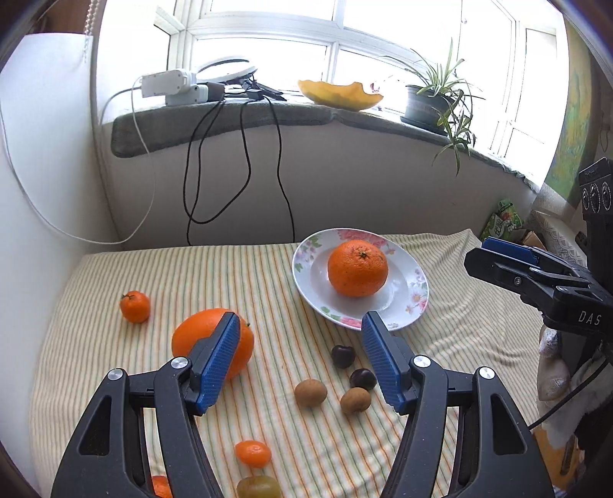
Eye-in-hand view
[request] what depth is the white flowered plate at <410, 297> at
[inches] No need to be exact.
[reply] 11 in
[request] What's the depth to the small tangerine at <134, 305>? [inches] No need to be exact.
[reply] 8 in
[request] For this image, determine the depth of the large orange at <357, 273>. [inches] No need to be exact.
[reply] 10 in
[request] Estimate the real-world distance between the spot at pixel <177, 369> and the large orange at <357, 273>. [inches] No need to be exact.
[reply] 8 in
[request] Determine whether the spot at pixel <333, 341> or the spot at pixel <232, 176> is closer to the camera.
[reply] the spot at pixel <333, 341>
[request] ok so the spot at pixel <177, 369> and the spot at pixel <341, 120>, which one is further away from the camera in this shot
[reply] the spot at pixel <341, 120>
